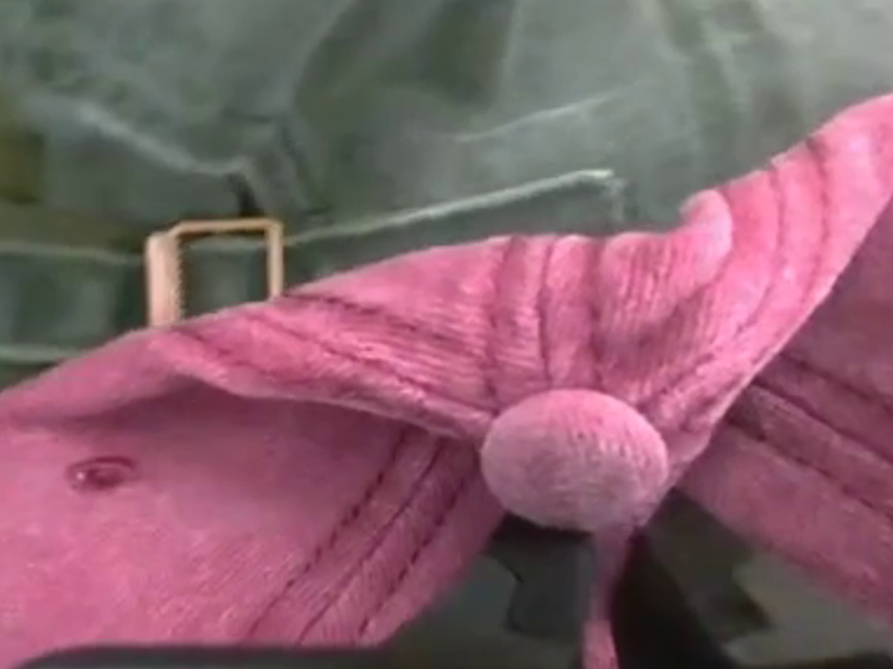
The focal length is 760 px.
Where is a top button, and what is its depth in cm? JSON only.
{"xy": [571, 450], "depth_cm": 8.2}
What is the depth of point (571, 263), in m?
0.101
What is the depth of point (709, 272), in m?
0.096
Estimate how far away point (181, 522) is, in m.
0.109
